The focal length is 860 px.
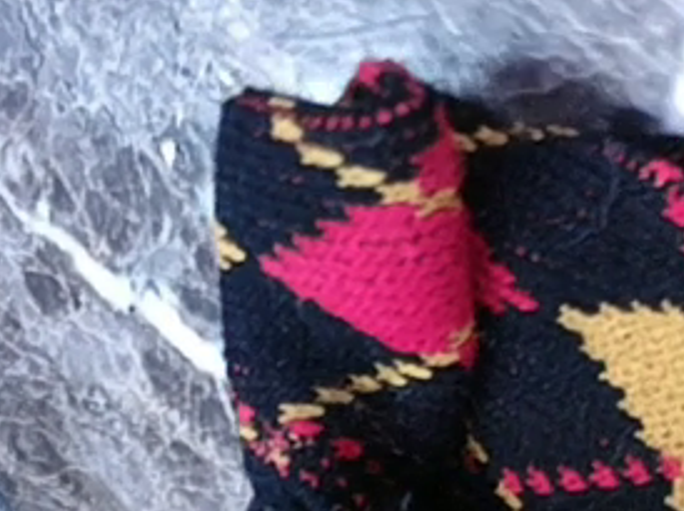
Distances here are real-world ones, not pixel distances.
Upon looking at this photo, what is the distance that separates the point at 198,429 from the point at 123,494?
0.090 ft

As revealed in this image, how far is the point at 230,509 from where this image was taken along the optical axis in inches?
4.99

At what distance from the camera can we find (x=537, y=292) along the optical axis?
0.267 ft

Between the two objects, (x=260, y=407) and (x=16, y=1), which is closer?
(x=260, y=407)

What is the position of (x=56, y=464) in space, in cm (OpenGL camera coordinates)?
(-5.5, -4.2, -15.7)

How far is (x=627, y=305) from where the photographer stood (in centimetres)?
7.5

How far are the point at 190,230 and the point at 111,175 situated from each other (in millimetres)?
21

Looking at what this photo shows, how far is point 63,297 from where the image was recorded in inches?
5.79

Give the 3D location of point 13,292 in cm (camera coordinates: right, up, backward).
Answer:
(-6.4, -0.9, -15.9)

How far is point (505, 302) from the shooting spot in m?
0.084

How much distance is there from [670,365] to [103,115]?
97 mm

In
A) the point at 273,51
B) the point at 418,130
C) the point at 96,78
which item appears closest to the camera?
the point at 418,130

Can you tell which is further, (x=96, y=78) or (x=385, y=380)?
(x=96, y=78)

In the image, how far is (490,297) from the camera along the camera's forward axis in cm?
8.5

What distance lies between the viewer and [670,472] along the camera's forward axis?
7.3 centimetres

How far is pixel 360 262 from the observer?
7.9 centimetres

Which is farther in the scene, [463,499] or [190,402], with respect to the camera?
[190,402]

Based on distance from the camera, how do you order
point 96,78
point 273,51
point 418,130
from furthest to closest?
point 96,78
point 273,51
point 418,130

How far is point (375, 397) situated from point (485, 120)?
0.032m

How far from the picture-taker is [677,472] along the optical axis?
7.3 centimetres

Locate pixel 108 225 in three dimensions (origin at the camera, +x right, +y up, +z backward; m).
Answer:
(-0.038, 0.004, -0.136)

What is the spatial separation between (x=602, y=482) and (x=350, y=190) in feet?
0.121

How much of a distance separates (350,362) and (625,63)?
0.040 meters
